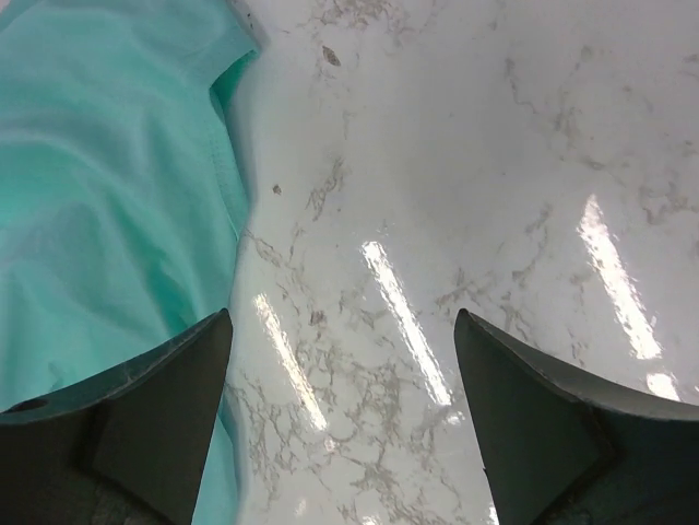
the surface at (572, 313) depth value:
21 centimeters.
the surface at (387, 142) depth value:
23 centimeters.
estimated depth of the surface at (564, 129):
19 centimeters.
measured distance the surface at (19, 413) to the surface at (355, 212):
19 centimeters.
closer to viewer the surface at (582, 51) vs the surface at (355, 212):
The surface at (582, 51).
farther from lens, the surface at (19, 413) or the surface at (317, 455):
The surface at (317, 455).
estimated 3D distance, the surface at (387, 142) to the surface at (564, 129):
8 centimeters.
